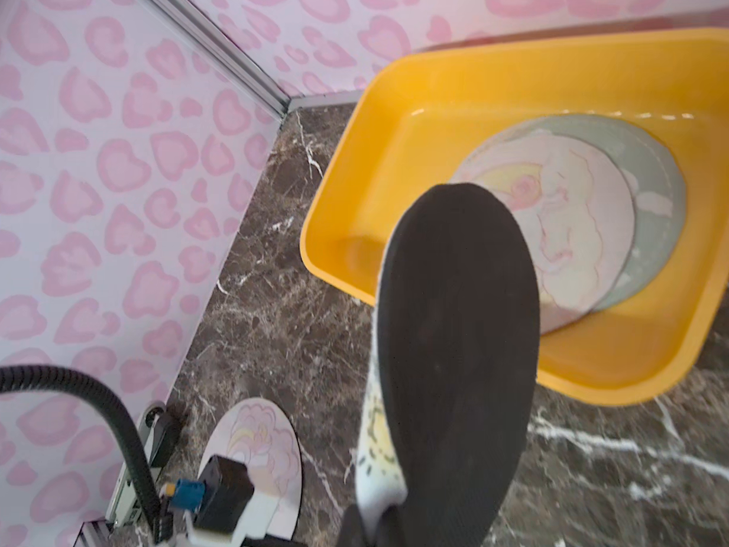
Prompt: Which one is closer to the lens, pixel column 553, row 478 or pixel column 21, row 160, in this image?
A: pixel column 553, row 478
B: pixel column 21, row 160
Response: A

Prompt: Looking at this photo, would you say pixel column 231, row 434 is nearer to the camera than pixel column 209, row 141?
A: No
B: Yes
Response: B

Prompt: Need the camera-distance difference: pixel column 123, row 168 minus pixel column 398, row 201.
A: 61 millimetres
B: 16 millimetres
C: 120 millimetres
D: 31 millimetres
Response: C

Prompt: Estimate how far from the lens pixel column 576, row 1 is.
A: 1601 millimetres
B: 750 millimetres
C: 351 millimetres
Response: C

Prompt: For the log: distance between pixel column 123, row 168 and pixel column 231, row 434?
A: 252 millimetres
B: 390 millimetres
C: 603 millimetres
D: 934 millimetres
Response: B

